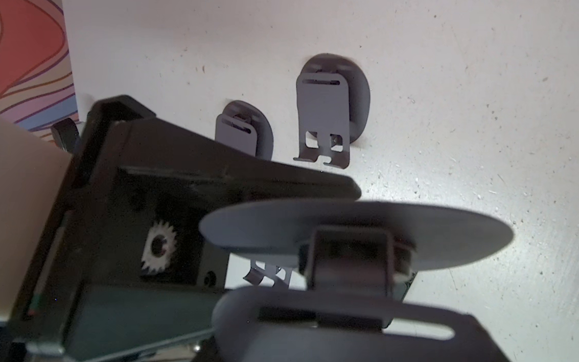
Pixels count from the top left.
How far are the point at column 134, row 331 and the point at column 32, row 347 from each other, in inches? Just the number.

1.1

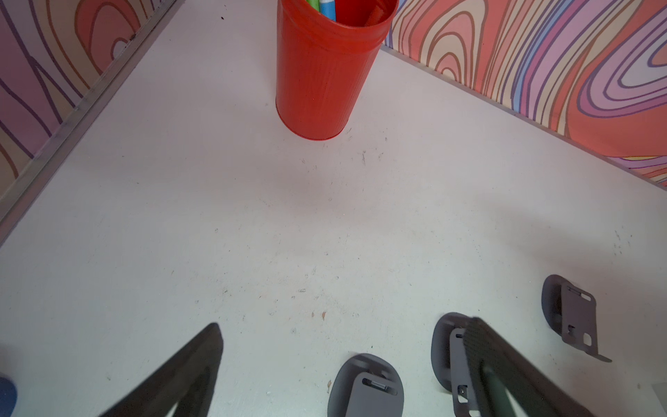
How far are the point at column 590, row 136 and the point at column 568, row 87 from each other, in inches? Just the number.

5.7

